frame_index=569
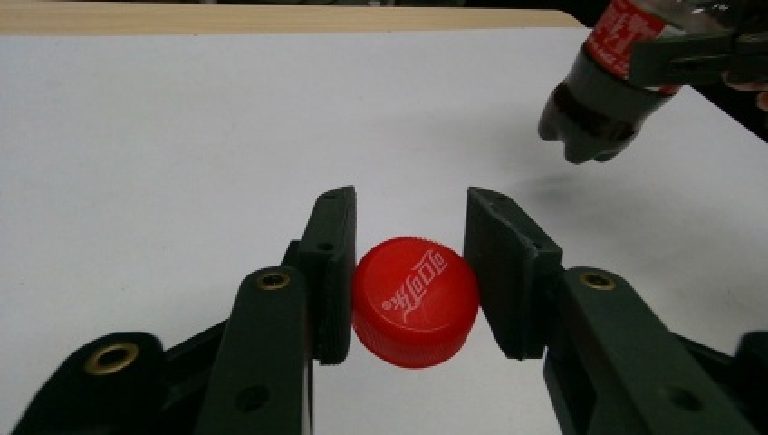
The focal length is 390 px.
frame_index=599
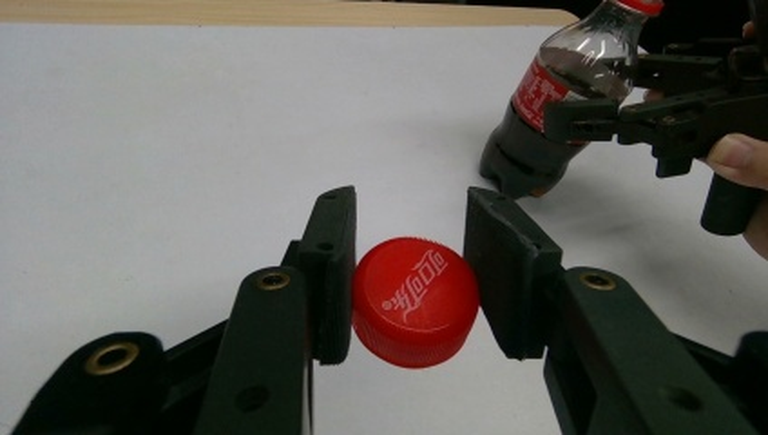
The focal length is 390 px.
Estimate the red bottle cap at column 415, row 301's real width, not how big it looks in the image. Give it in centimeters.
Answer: 2.9 cm.
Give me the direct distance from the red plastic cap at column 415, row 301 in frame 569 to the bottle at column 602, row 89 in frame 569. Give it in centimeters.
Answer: 22.5 cm.
